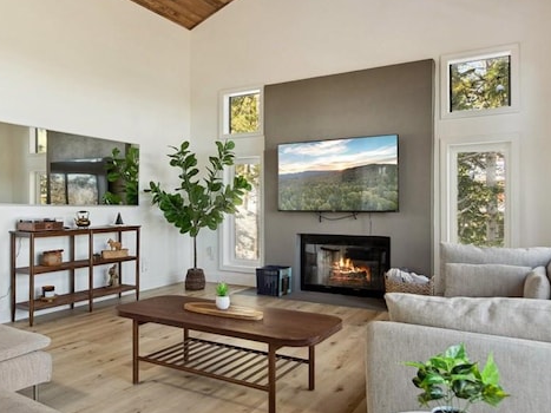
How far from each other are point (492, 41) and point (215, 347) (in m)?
4.48

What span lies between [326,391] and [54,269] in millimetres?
3176

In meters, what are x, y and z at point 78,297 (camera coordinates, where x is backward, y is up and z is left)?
(-4.82, -1.02, 2.20)

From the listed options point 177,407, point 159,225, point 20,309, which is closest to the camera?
point 177,407

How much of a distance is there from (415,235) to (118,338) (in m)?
3.57

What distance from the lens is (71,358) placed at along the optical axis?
3.44 metres

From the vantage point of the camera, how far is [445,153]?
5456 mm

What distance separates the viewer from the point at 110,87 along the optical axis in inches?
224

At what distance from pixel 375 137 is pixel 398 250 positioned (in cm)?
142

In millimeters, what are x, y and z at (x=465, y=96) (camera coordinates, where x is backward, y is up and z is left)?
(-5419, 1291, -2199)

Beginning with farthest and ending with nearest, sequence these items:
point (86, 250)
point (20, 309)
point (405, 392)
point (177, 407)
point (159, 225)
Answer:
point (159, 225) → point (86, 250) → point (20, 309) → point (177, 407) → point (405, 392)

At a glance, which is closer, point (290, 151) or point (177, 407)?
point (177, 407)

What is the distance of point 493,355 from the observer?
1.85 m

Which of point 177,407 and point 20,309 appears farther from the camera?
point 20,309

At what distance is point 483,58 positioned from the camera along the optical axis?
5.35 meters

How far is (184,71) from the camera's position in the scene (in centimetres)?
705

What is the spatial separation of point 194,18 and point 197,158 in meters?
2.19

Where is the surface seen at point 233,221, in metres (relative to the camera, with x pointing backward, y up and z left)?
(-6.97, -0.23, 0.68)

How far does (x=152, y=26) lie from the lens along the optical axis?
6.39m

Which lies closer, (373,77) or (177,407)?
(177,407)

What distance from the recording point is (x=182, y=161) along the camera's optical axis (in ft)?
21.5

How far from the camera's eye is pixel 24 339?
8.20 ft

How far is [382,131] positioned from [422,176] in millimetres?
741
